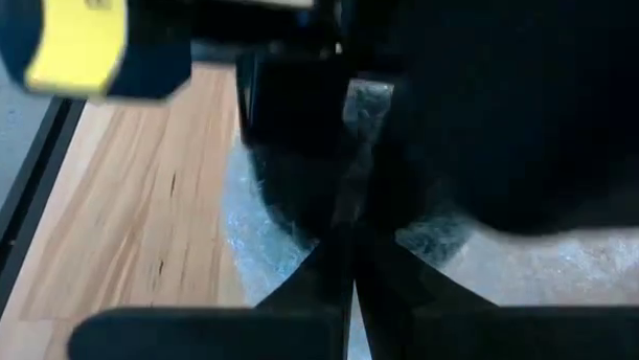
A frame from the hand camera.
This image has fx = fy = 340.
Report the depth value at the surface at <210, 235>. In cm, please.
19.6

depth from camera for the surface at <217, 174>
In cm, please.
21.8

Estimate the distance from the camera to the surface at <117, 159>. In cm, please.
21.0

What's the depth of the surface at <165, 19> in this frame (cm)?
6.2

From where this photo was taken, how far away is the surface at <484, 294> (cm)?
21.0

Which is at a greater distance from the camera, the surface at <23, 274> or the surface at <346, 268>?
surface at <23, 274>

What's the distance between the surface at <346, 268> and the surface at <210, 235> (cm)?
14.1

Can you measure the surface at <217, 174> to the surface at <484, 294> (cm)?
18.5

